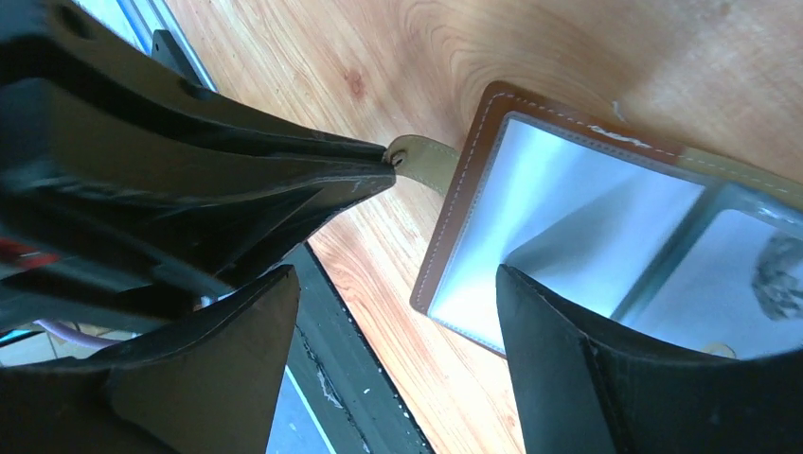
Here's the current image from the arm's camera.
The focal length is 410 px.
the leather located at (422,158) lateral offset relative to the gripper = right: 1.6 cm
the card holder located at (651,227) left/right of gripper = right
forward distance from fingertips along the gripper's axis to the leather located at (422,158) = 4.7 cm
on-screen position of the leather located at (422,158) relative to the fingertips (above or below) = above
